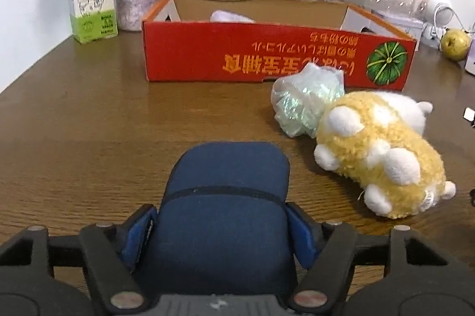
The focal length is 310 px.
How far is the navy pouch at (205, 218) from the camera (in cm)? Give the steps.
Actual size: about 5.8 cm
Endpoints: (154, 219), (286, 218)
Apparent size = sqrt((286 - 154)^2 + (219 - 218)^2) = 132 px
Depth = focal length * actual size / apparent size = 310 * 5.8 / 132 = 13.6 cm
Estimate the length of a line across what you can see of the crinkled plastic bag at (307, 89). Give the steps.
Actual size: about 6.5 cm
Endpoints: (281, 129), (324, 66)
Apparent size = sqrt((324 - 281)^2 + (129 - 66)^2) = 76 px
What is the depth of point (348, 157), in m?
0.19
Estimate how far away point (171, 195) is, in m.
0.14
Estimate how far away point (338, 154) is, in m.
0.19
